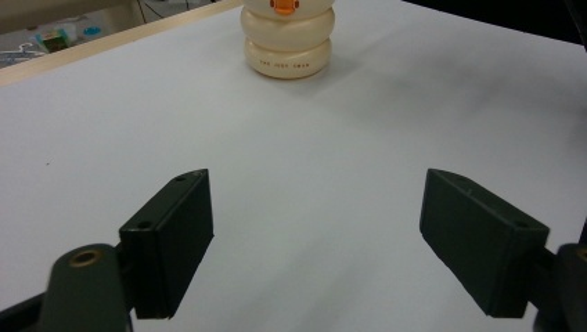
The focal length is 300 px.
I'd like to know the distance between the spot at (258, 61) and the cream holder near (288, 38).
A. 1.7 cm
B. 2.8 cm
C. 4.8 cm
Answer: C
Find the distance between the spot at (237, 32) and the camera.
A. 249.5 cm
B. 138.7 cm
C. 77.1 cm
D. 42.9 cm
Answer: D
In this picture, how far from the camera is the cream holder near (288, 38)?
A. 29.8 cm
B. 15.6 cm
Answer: A
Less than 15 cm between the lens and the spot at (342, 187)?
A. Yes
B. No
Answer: B
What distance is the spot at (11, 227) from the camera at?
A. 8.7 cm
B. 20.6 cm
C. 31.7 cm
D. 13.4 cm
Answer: B
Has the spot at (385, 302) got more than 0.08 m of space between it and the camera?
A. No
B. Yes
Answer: B
